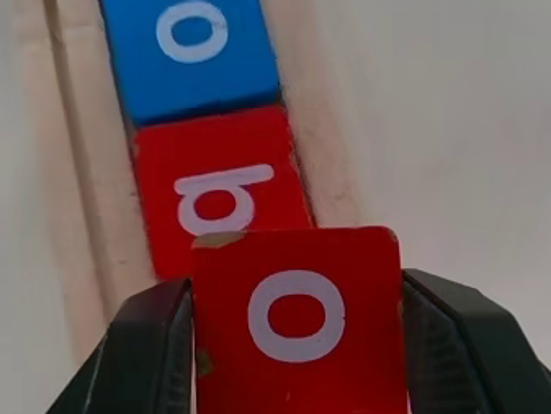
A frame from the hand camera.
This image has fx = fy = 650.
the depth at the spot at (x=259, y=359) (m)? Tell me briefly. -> The spot at (x=259, y=359) lies at roughly 0.09 m from the camera.
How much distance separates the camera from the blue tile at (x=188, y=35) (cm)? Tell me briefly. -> Seen from the camera, the blue tile at (x=188, y=35) lies at a depth of 12 cm.
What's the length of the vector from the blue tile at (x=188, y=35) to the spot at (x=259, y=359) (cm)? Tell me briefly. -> The distance separating the blue tile at (x=188, y=35) and the spot at (x=259, y=359) is roughly 6 cm.
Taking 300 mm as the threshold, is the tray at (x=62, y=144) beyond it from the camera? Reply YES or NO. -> NO
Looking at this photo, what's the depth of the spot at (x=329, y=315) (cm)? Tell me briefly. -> The camera is separated from the spot at (x=329, y=315) by 9 cm.
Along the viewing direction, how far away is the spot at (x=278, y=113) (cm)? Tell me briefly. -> In camera coordinates, the spot at (x=278, y=113) has a depth of 12 cm.
